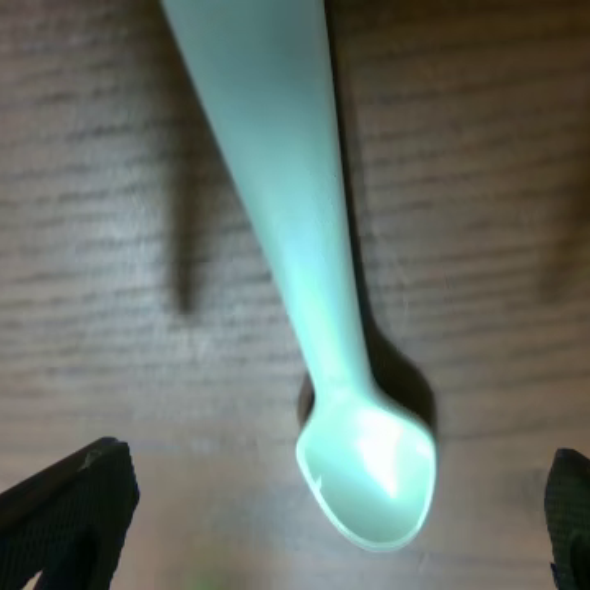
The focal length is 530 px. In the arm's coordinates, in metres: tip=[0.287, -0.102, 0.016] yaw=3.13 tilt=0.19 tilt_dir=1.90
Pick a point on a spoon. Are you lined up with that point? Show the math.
Spoon: at (307, 246)
Spot straight below the gripper: (326, 398)
Offset right in the image ~ -0.003 m
Offset up in the image ~ 0.037 m
Image right, in the arm's axes = (cos(yaw), sin(yaw)) = (cos(3.13), sin(3.13)) = (-1.000, 0.012)
Image up, in the arm's axes = (-sin(yaw), cos(yaw)) = (-0.012, -1.000)
Move = offset right * image right + offset up * image up = -0.003 * (-1.000, 0.012) + 0.037 * (-0.012, -1.000) = (0.003, -0.037) m
New position = tip + move = (0.287, -0.102) + (0.003, -0.037) = (0.290, -0.139) m
Distance to move = sqrt(0.003**2 + (-0.037)**2) = 0.037 m
Lined up (within 0.02 m)? 0.037 >= 0.02, so no
